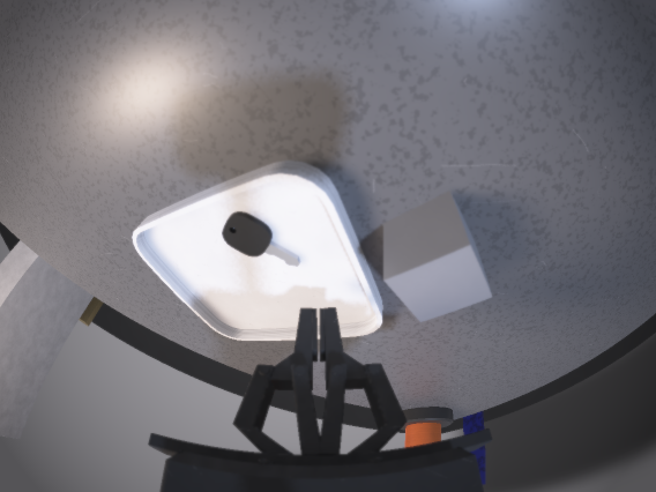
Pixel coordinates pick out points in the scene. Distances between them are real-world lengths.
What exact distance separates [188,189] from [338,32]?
103 mm

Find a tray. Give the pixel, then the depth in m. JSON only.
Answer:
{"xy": [265, 280], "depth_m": 0.165}

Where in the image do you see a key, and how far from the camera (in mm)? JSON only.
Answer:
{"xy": [254, 238], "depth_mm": 137}

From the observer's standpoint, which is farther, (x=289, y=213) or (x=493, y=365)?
(x=493, y=365)

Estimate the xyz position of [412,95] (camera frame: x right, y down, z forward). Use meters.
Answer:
(0.031, -0.054, 0.086)

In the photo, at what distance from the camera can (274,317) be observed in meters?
0.193

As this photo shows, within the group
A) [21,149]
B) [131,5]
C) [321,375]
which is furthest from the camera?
[321,375]

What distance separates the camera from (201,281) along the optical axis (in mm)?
178

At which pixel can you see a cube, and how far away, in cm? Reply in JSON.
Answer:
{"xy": [433, 260], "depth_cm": 9.2}

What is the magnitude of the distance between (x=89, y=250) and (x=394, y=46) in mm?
278

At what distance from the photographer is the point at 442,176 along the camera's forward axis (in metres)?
0.106

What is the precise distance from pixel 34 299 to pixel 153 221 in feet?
4.508

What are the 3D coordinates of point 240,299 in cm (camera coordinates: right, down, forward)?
(-6.1, 3.8, 18.5)

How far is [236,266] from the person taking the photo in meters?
0.160

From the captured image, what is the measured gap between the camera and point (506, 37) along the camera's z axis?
2.49 inches

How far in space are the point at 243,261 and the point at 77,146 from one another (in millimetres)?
135

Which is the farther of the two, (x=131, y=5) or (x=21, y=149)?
(x=21, y=149)

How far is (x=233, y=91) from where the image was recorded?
0.093m

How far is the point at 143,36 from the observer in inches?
2.96

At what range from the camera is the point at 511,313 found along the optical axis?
0.163m
